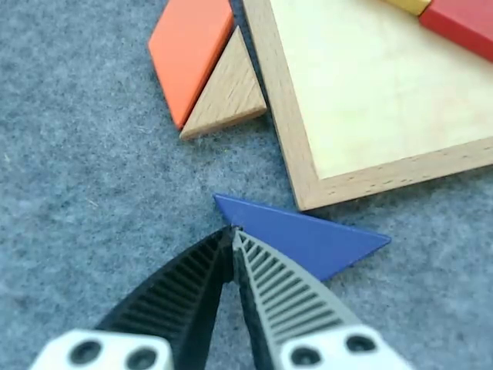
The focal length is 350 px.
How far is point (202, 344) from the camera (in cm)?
9.6
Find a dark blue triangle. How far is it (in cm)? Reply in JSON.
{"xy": [308, 239], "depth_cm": 12.1}
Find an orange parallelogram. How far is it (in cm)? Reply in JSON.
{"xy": [191, 49], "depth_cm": 12.9}
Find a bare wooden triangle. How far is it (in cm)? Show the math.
Position in the image: (226, 96)
Edges: (207, 81), (265, 112)
Apparent size = sqrt((265 - 207)^2 + (112 - 81)^2) = 66 px
Physical size ≈ 2.4 cm
Distance from the camera = focal length * physical size / apparent size = 350 * 2.4 / 66 = 12.7 cm
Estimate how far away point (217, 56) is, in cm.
13.0
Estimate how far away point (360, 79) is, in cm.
13.2
